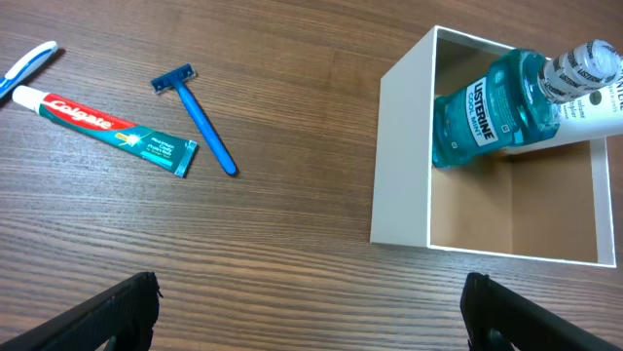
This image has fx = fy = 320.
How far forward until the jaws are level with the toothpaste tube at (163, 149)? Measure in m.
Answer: ~0.192 metres
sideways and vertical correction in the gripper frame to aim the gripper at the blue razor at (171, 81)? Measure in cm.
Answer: 13.1 centimetres left, 2.2 centimetres up
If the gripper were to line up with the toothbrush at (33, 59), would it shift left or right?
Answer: left
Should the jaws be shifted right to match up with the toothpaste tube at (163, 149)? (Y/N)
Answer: N
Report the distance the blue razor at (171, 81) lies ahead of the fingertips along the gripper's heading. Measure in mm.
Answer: ~232 millimetres
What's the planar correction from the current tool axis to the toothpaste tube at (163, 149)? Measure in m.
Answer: 0.133 metres left, 0.030 metres down
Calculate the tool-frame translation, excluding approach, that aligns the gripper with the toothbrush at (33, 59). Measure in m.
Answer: 0.240 metres left, 0.043 metres up
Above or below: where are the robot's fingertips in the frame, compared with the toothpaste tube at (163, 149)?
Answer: below
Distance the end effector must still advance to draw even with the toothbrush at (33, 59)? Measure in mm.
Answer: ~215 millimetres
